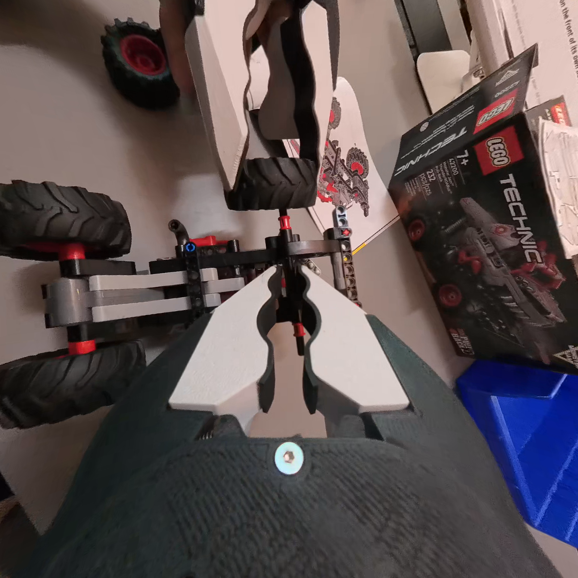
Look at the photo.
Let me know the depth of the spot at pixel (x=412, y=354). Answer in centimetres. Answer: 7.8
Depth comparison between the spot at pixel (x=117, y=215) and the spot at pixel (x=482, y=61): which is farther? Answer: spot at pixel (x=482, y=61)
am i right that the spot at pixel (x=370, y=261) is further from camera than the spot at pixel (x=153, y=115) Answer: yes
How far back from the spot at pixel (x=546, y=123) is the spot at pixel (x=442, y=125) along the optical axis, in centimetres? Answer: 7.7
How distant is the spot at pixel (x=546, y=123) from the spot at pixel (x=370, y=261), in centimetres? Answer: 18.4
